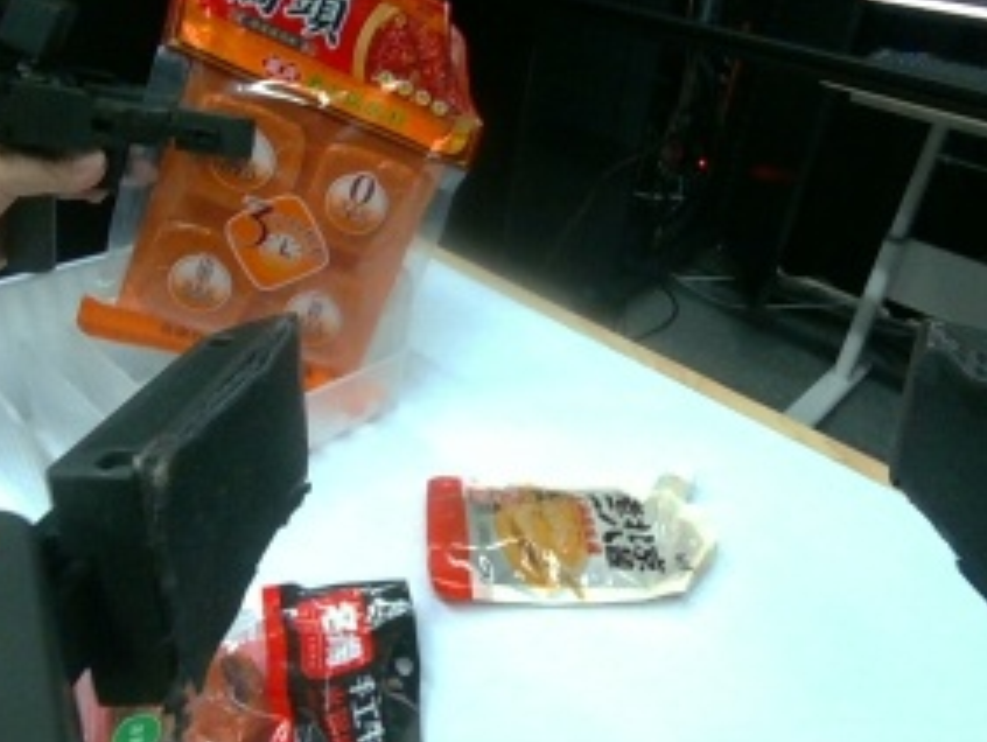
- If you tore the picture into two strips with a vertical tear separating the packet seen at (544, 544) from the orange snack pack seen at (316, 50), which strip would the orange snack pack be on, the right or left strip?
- Left
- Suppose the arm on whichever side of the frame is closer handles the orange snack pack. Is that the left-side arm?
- Yes
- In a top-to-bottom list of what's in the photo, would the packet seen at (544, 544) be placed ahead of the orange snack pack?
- No
